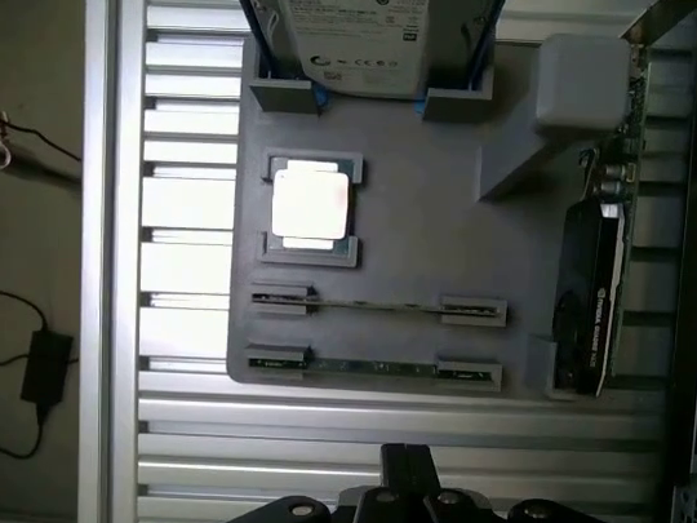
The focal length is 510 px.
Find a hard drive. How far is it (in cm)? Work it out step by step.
Position in the image: (363, 48)
Edges: (261, 49), (488, 49)
Span in the image = 488 - 261 = 227 px
True span: about 11.0 cm
Depth = focal length * true span / span in the image = 510 * 11.0 / 227 = 24.7 cm
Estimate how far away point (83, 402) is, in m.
0.32
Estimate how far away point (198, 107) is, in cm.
30.8
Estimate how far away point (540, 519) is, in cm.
10.0
